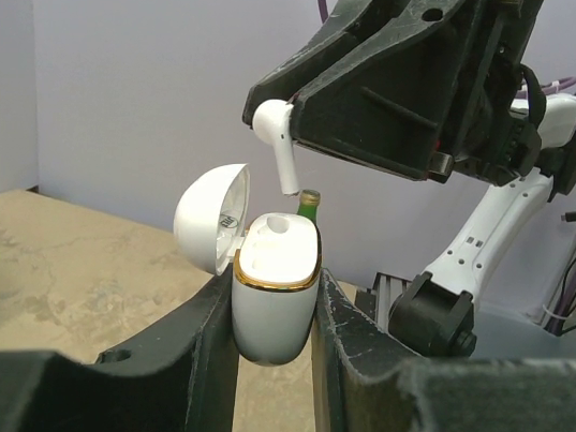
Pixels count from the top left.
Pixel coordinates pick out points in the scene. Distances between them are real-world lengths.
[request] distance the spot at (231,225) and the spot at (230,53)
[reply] 654mm
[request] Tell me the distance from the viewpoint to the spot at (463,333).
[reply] 421mm
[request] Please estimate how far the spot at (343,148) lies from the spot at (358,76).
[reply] 26mm
